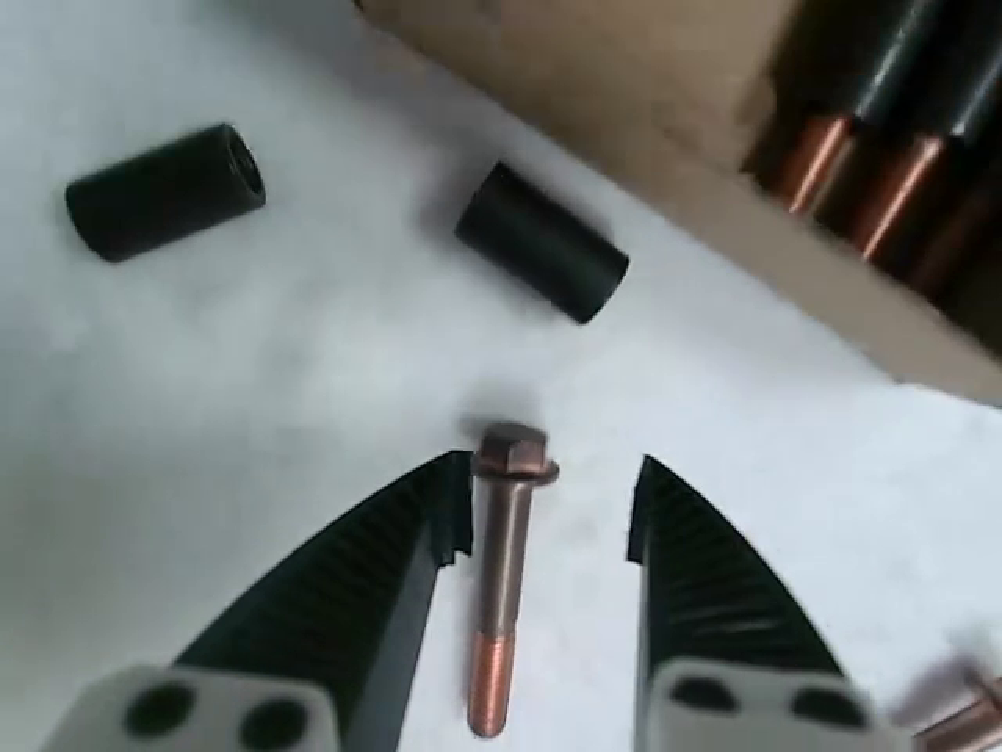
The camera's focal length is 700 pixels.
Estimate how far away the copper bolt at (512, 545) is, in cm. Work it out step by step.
Real span: about 6.2 cm
Edge pixels: (510, 685), (515, 424)
Span in pixels = sqrt((515 - 510)^2 + (685 - 424)^2) = 261 px
Distance = focal length * real span / span in pixels = 700 * 6.2 / 261 = 16.6 cm
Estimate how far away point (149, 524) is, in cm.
16.1
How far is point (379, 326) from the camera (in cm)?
15.6
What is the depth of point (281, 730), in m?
0.07
